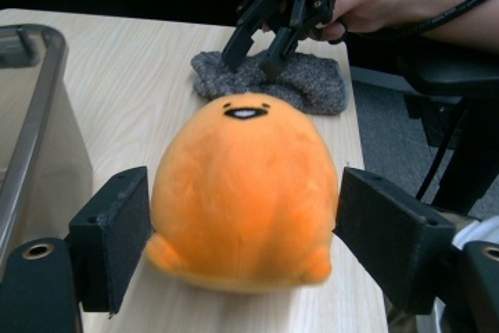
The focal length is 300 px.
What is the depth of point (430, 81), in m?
0.319
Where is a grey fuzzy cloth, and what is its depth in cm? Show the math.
Pixel: (309, 85)
Opposite edges: (193, 67), (347, 89)
Span in the image = √((347 - 193)² + (89 - 67)²) = 156 px
Actual span ≈ 17.8 cm
Depth = focal length · actual span / span in the image = 300 · 17.8 / 156 = 34.2 cm
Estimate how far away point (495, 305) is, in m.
0.050
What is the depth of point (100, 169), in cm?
29.5
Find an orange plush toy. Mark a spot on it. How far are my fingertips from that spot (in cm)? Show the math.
Where the fingertips would meet: pixel (243, 186), depth ≈ 11.4 cm
Orange plush toy: pixel (244, 190), depth ≈ 16.4 cm
Forward = object depth - fingertip depth = 16.4 - 11.4 = 5.0 cm
Right of the fingertips ≈ 0.5 cm
Down from the fingertips ≈ 0.6 cm
Total distance = √(forward² + right² + down²) = √(5.0² + 0.5² + 0.6²) = 5.1 cm
